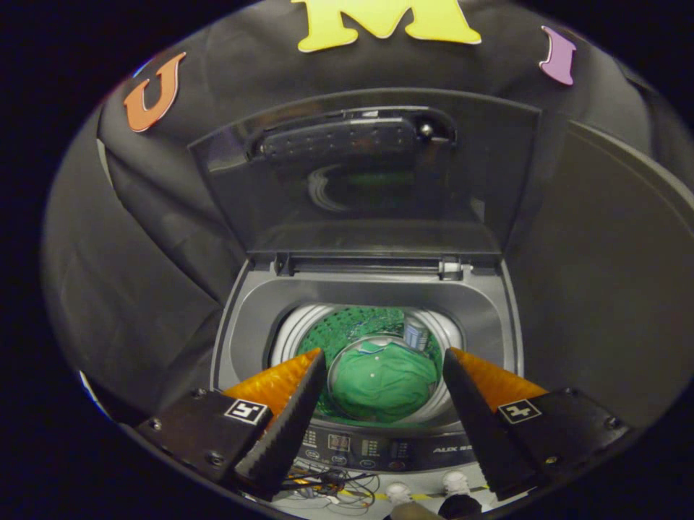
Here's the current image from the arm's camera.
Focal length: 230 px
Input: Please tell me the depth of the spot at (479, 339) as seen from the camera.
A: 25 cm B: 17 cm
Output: A
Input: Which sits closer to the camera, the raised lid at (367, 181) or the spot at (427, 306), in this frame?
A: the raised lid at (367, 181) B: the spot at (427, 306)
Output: A
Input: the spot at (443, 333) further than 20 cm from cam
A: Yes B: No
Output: A
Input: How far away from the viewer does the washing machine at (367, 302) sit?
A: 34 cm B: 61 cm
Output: A
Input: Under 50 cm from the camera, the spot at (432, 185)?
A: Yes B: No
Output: A
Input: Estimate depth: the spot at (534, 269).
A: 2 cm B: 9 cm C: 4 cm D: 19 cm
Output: D
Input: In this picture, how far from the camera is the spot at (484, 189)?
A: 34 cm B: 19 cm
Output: B
